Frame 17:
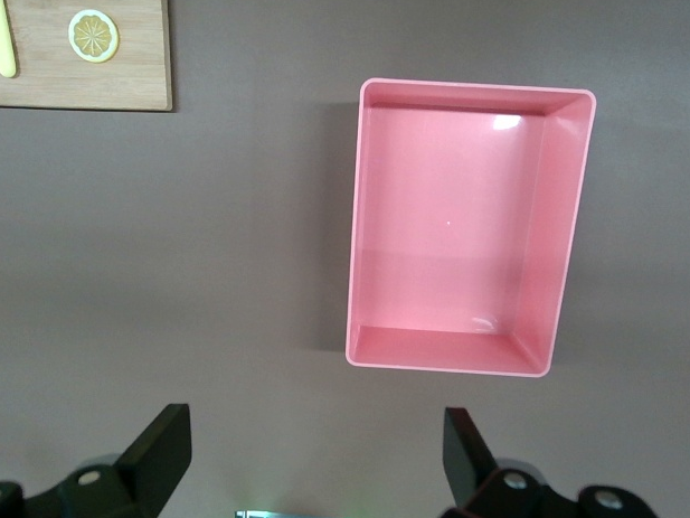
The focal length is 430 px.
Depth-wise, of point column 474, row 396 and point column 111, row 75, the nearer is point column 111, row 75.
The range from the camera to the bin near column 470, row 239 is 22 inches.
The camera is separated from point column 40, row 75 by 21 inches.
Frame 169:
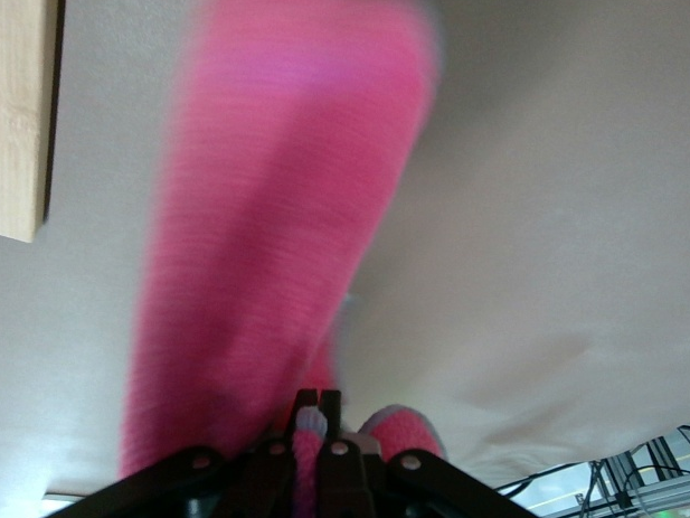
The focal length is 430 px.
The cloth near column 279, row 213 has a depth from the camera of 7 inches.
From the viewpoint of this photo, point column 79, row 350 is 17 inches away.
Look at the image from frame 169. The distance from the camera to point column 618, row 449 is 28 inches.
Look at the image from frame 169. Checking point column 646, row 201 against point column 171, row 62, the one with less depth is point column 171, row 62.
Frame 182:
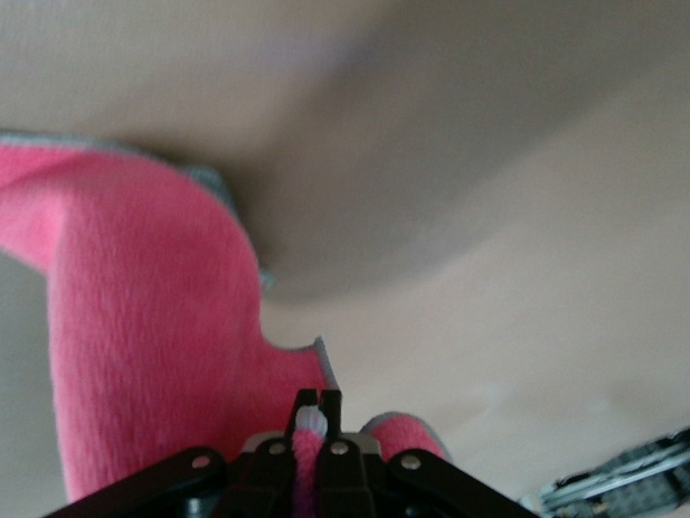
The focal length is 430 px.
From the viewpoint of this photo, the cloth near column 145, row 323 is 5 inches away.
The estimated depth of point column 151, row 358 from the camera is 5 inches.
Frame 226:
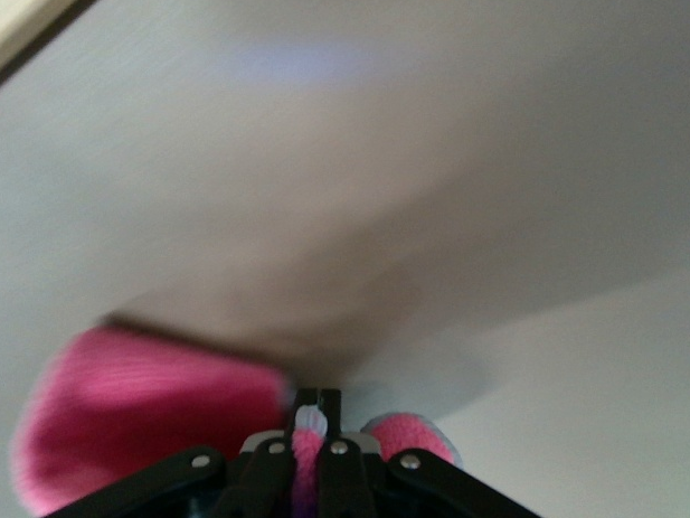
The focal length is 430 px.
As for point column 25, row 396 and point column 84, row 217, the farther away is point column 25, row 396.
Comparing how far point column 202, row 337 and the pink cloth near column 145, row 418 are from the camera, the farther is point column 202, row 337.
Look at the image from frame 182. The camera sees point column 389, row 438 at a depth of 5 inches.
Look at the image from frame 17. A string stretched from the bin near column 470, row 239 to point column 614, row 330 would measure 10 inches.
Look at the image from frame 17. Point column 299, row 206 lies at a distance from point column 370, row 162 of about 4 inches.
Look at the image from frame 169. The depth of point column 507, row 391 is 21 inches.
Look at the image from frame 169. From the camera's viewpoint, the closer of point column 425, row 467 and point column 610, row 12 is point column 425, row 467.
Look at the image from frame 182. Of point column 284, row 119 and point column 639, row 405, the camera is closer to point column 284, row 119.
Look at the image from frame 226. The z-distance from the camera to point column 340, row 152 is 5 inches.
